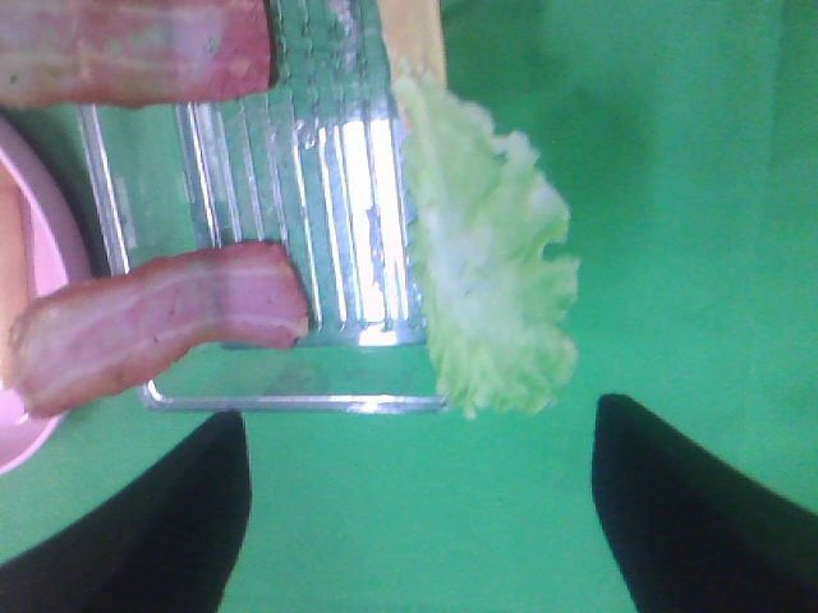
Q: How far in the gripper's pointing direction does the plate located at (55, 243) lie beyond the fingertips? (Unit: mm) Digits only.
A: 158
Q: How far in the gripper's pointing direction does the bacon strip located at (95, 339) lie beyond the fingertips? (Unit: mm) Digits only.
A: 113
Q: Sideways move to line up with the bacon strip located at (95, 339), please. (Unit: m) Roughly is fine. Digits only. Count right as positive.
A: -0.11
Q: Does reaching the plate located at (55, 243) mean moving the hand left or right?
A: left
